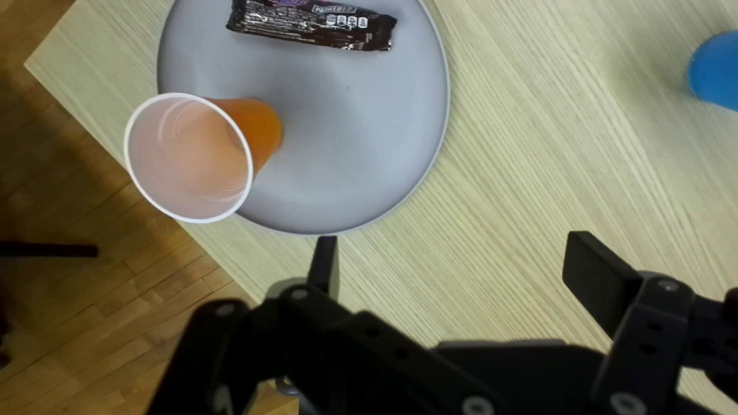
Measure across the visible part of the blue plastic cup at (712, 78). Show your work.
Physical size ≈ 5.2 cm
Endpoints: (712, 37), (712, 103)
Size in pixels = 103 - 37 = 66 px
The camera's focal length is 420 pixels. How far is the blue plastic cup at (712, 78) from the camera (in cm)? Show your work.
Distance from the camera = focal length × physical size / size in pixels = 420 × 5.2 / 66 = 33.1 cm
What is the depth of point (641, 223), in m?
0.39
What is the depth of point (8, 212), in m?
1.46
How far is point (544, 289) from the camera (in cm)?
42.3
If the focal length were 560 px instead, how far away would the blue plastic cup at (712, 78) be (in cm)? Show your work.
Distance from the camera = focal length × physical size / size in pixels = 560 × 5.2 / 66 = 44.1 cm
